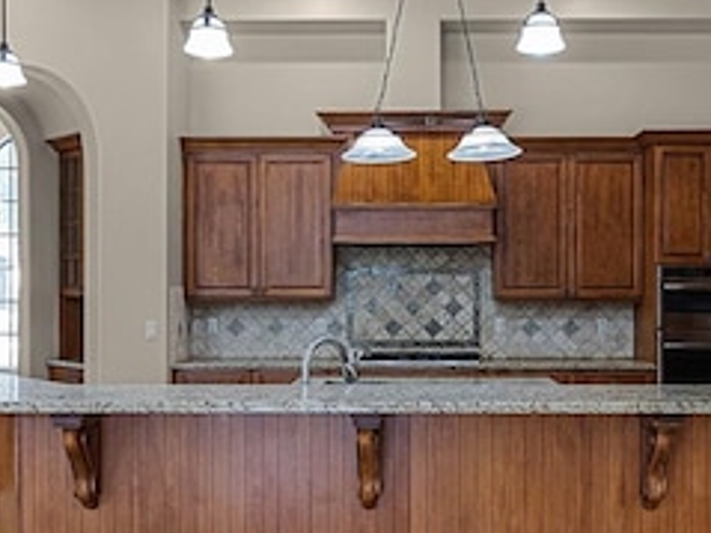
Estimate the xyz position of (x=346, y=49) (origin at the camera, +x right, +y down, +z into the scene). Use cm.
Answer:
(-5, -153, 719)

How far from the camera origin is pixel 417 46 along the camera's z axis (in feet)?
22.4

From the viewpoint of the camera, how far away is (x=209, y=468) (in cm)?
310

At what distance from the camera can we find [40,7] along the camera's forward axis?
605 centimetres

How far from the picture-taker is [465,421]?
3.02m

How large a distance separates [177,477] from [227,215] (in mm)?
3845

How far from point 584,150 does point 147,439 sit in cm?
443

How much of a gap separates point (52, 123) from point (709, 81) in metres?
4.68

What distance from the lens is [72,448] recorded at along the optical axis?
2987 mm

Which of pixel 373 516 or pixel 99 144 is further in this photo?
pixel 99 144

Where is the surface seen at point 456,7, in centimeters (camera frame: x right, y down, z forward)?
(68, -172, 678)

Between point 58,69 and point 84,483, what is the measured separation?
3673 mm

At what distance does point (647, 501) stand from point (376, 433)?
0.83 meters

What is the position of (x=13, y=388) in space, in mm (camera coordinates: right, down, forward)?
(-1094, 393, 3325)

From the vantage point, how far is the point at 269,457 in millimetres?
3087

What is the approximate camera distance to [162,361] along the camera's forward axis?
6472mm

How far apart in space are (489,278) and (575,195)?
835 millimetres

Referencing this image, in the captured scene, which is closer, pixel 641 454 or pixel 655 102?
pixel 641 454

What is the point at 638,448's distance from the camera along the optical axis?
298 cm

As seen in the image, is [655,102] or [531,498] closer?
[531,498]

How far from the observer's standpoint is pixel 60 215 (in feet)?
25.4
